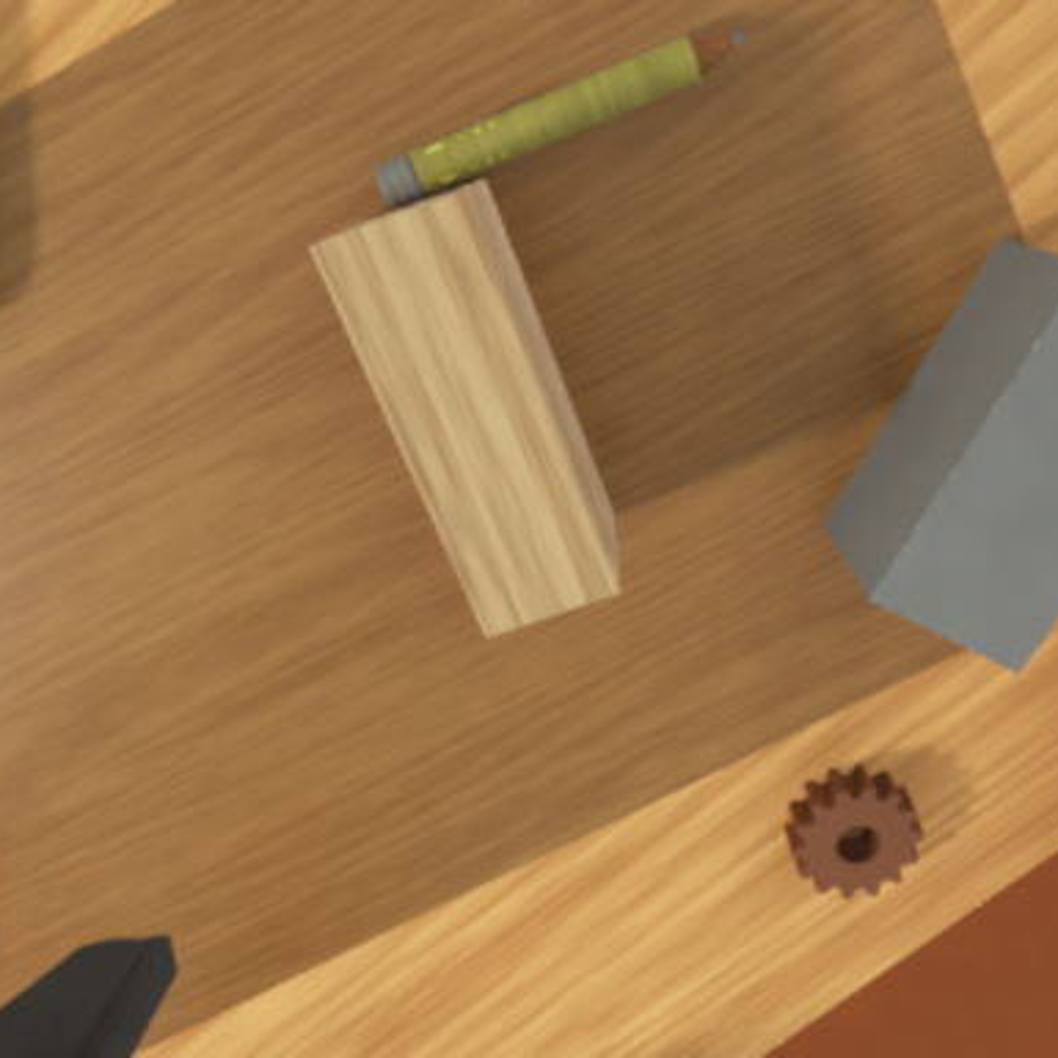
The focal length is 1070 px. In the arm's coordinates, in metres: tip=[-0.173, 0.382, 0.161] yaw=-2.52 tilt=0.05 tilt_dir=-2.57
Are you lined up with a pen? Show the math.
Pen: at (552, 117)
Spot straight below the gripper: (606, 383)
Error right in the picture ≈ -0.011 m
Error up in the picture ≈ 0.071 m
Picture right, in the arm's axes = (cos(yaw), sin(yaw)) = (cos(-2.52), sin(-2.52)) = (-0.813, -0.582)
Picture up, in the arm's axes = (-sin(yaw), cos(yaw)) = (0.582, -0.813)
Move = error right × picture right + error up × picture up = -0.011 × (-0.813, -0.582) + 0.071 × (0.582, -0.813) = (0.050, -0.051) m
New position = tip + move = (-0.173, 0.382) + (0.050, -0.051) = (-0.123, 0.331) m
Length of the move = √(0.050² + (-0.051)²) = 0.071 m
Lined up (within 0.02 m)? 0.071 ≥ 0.02, so no
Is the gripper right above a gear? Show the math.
Gear: at (861, 849)
Spot straight below the gripper: (606, 383)
Error right in the picture ≈ 0.078 m
Error up in the picture ≈ -0.158 m
Picture right, in the arm's axes = (cos(yaw), sin(yaw)) = (cos(-2.52), sin(-2.52)) = (-0.813, -0.582)
Picture up, in the arm's axes = (-sin(yaw), cos(yaw)) = (0.582, -0.813)
Move = error right × picture right + error up × picture up = 0.078 × (-0.813, -0.582) + (-0.158) × (0.582, -0.813) = (-0.155, 0.083) m
New position = tip + move = (-0.173, 0.382) + (-0.155, 0.083) = (-0.328, 0.465) m
Length of the move = √((-0.155)² + 0.083²) = 0.176 m
Lined up (within 0.02 m)? 0.176 ≥ 0.02, so no
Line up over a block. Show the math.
Block: at (475, 403)
Spot straight below the gripper: (606, 383)
Error right in the picture ≈ -0.030 m
Error up in the picture ≈ 0.009 m
Picture right, in the arm's axes = (cos(yaw), sin(yaw)) = (cos(-2.52), sin(-2.52)) = (-0.813, -0.582)
Picture up, in the arm's axes = (-sin(yaw), cos(yaw)) = (0.582, -0.813)
Move = error right × picture right + error up × picture up = -0.030 × (-0.813, -0.582) + 0.009 × (0.582, -0.813) = (0.030, 0.010) m
New position = tip + move = (-0.173, 0.382) + (0.030, 0.010) = (-0.143, 0.392) m
Length of the move = √(0.030² + 0.010²) = 0.032 m
Lined up to begin with (within 0.02 m)? 0.032 ≥ 0.02, so no
